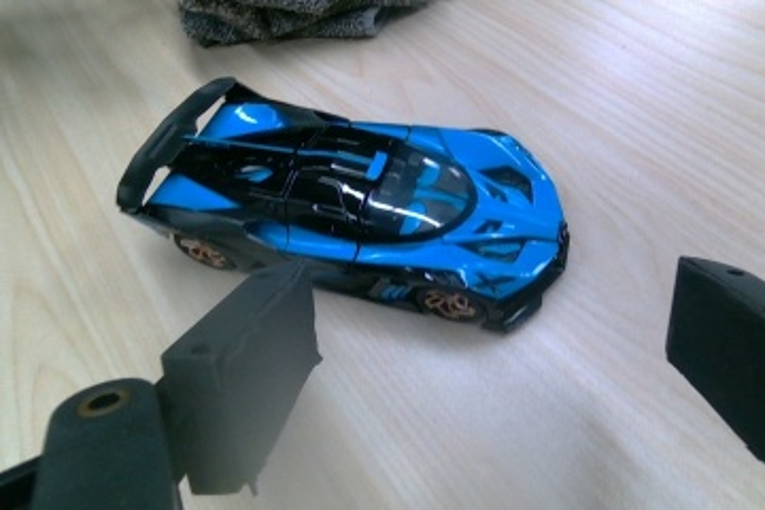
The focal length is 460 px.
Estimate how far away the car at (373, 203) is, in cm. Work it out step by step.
True size: about 15.4 cm
Endpoints: (138, 151), (568, 246)
Size in the image = sqrt((568 - 138)^2 + (246 - 151)^2) = 440 px
Distance from the camera = focal length * true size / size in the image = 460 * 15.4 / 440 = 16.1 cm
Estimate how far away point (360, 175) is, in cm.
14.6
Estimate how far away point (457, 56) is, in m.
0.234
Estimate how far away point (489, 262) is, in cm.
14.0
